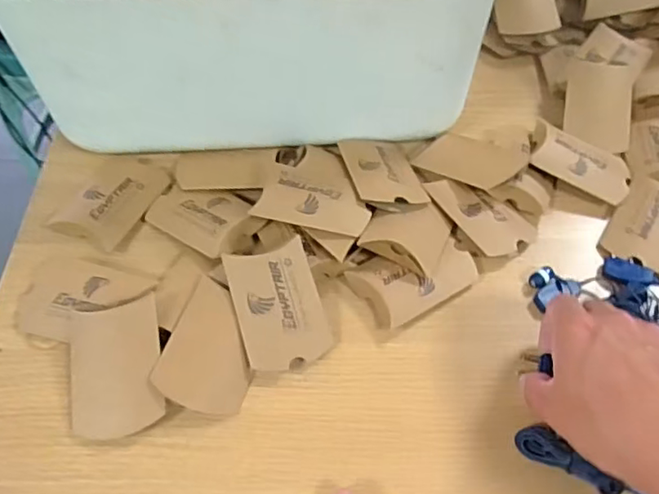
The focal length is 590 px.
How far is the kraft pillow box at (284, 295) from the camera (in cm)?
40.0
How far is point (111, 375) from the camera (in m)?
0.372
